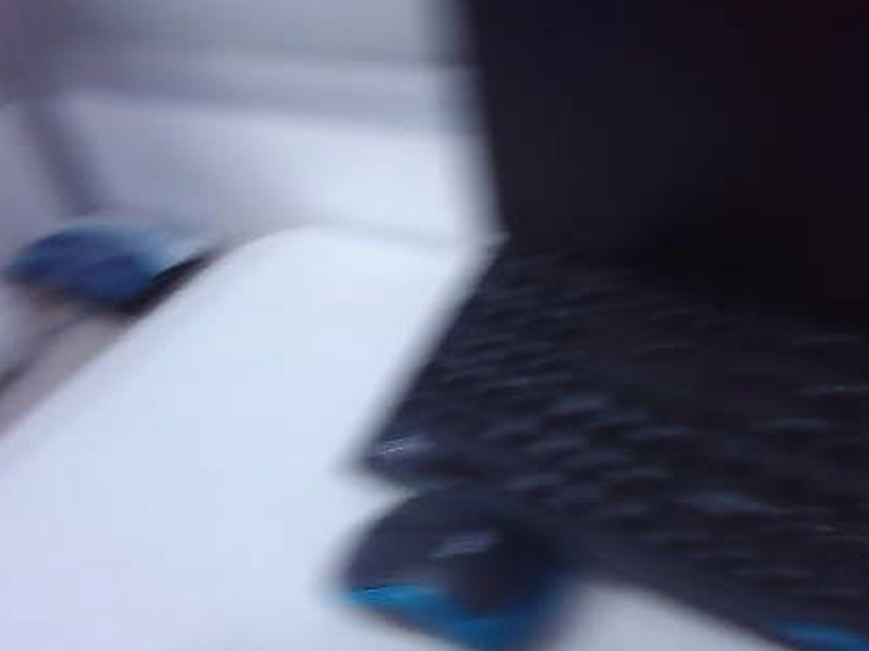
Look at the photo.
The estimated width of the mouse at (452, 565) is 0.082 m.
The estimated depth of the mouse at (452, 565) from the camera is 0.365 m.
